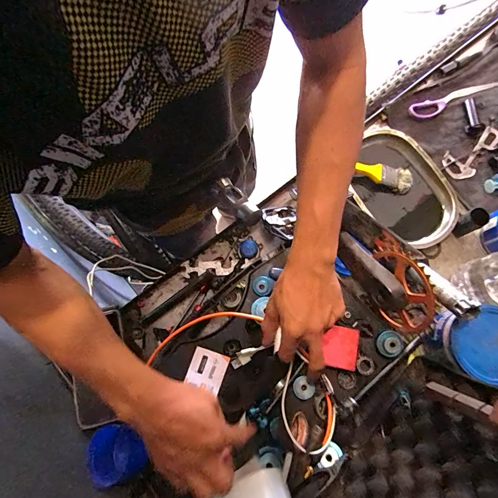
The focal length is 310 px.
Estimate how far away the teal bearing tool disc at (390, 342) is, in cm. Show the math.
Edge pixels: (375, 344), (404, 344)
Real span ≈ 4.2 cm
Span in pixels = 404 - 375 = 29 px
Depth = focal length * real span / span in pixels = 310 * 4.2 / 29 = 44.9 cm
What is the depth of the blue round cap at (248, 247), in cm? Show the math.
Edge pixels: (249, 238), (249, 259)
Real span ≈ 3.6 cm
Span in pixels = 259 - 238 = 21 px
Depth = focal length * real span / span in pixels = 310 * 3.6 / 21 = 53.1 cm
